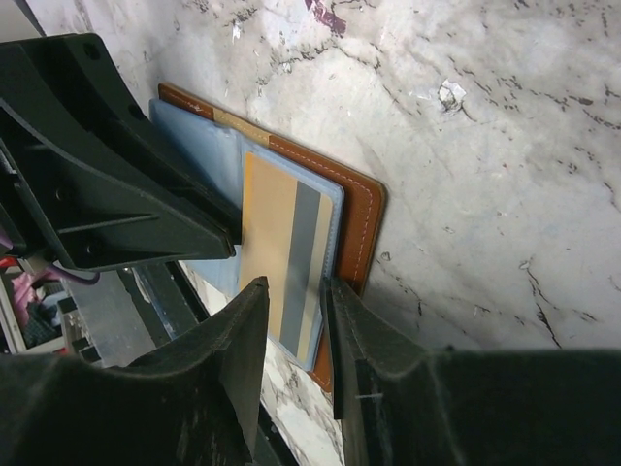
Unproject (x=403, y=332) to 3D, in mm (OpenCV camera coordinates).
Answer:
(32, 35, 138)

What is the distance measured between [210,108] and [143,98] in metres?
0.09

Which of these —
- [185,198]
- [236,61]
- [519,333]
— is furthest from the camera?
[185,198]

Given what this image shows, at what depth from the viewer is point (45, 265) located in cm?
18.6

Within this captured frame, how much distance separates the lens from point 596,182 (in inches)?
3.27

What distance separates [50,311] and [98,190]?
2.05m

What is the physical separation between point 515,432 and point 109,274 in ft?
1.65

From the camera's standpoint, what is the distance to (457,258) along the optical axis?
113mm

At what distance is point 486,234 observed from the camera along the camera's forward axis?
0.344 ft

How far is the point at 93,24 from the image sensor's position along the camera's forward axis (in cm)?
27.2

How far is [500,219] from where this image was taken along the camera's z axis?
10.1 centimetres

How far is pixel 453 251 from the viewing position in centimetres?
11.4

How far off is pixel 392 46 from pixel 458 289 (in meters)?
0.07

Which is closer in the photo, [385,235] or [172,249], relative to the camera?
[385,235]

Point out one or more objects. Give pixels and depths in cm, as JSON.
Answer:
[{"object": "tan credit card", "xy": [277, 243], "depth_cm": 16.6}]

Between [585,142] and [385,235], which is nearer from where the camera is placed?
[585,142]

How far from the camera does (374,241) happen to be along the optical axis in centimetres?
13.4

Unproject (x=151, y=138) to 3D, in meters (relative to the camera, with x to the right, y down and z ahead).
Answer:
(-0.080, -0.048, 0.186)
